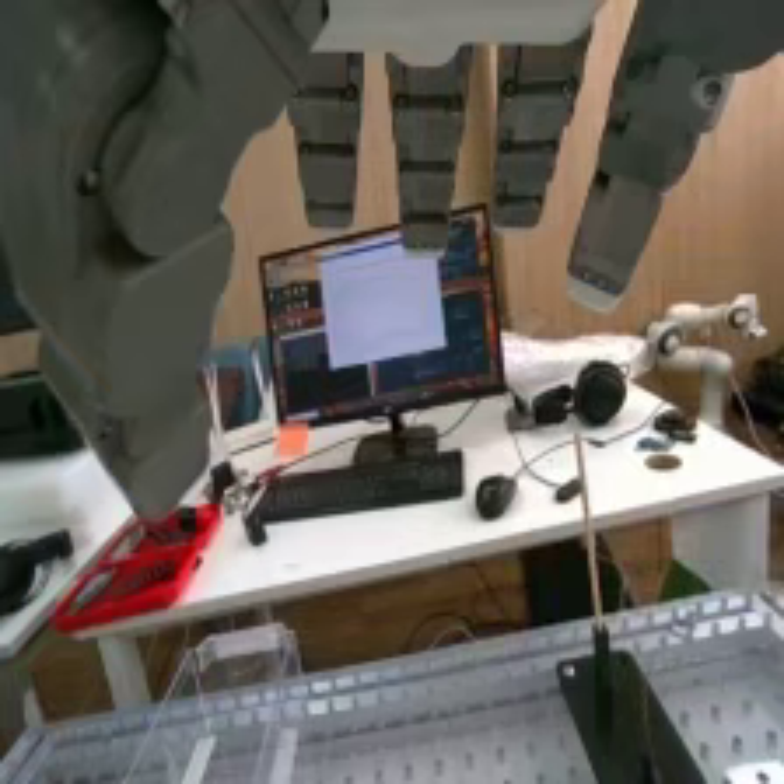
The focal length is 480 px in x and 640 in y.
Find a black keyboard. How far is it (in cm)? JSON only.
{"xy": [439, 477], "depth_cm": 93.9}
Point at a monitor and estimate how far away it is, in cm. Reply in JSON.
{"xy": [362, 323], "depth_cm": 110.1}
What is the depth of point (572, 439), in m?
1.011
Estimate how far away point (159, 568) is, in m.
0.848
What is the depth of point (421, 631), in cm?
171.5
